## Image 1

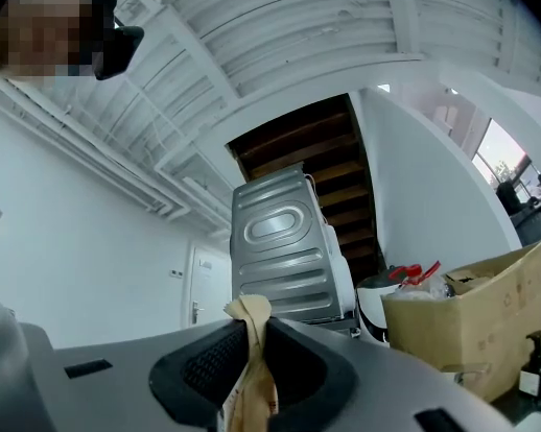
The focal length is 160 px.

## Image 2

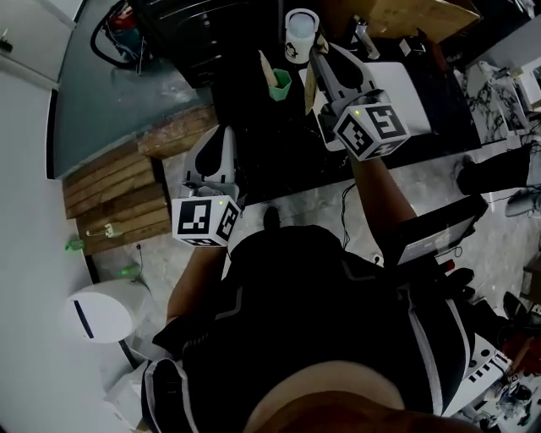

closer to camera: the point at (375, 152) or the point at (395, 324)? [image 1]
the point at (395, 324)

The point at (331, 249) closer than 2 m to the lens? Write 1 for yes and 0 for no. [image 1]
1

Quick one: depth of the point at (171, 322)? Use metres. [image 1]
1.46 m

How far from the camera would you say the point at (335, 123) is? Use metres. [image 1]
1.41 m

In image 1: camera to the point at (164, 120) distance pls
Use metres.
1.28 m

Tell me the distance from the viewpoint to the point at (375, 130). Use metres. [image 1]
1.30 m

